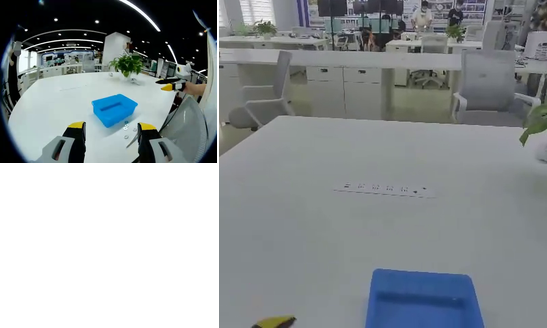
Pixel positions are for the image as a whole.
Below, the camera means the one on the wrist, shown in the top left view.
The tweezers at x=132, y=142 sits 0.174 m from the camera.
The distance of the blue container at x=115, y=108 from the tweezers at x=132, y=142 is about 0.186 m.
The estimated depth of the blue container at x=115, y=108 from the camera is 0.337 m.
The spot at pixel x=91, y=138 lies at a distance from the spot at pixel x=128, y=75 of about 0.684 m.
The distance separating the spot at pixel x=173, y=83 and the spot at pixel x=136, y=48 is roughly 5.134 m.
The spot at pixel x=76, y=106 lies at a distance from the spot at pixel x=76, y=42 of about 5.349 m.
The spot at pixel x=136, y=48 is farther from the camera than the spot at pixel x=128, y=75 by 3.554 m.
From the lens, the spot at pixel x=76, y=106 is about 0.311 m away.
